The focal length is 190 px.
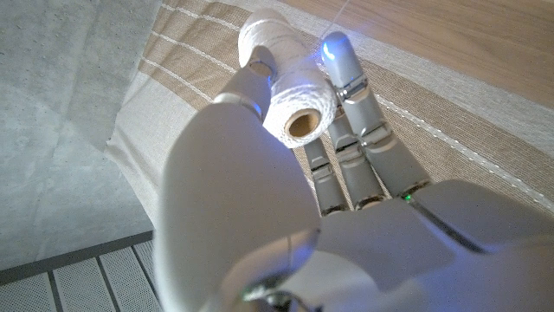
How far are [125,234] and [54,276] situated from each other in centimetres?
33.5

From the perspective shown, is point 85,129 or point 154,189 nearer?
point 154,189

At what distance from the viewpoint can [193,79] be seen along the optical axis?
641 millimetres

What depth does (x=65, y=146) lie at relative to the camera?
0.826 meters

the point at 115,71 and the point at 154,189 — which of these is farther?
the point at 115,71

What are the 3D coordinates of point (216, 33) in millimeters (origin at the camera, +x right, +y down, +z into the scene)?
(-192, -382, 604)

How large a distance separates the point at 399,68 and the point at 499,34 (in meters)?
0.141

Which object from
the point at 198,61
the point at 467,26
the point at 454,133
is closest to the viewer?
the point at 467,26

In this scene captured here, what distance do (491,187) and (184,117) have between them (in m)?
0.759

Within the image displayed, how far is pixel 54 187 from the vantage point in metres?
0.876

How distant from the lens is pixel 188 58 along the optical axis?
0.662 m

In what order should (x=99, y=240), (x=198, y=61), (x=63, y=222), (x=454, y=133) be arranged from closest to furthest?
1. (x=454, y=133)
2. (x=198, y=61)
3. (x=63, y=222)
4. (x=99, y=240)

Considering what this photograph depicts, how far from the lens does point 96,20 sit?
2.276ft

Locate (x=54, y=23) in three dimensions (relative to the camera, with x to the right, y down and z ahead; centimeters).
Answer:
(-74.0, -43.2, 63.6)

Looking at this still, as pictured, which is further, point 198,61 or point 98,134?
point 98,134

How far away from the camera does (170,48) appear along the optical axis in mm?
719

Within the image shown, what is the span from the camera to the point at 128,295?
1.079m

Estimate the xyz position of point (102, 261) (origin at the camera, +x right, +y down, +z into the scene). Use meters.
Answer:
(-1.034, 0.520, 1.130)

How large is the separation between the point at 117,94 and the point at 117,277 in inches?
37.45

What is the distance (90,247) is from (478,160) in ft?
5.687

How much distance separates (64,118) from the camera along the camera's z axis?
30.51 inches

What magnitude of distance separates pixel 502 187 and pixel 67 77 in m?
1.257

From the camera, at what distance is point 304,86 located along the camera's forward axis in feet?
0.372
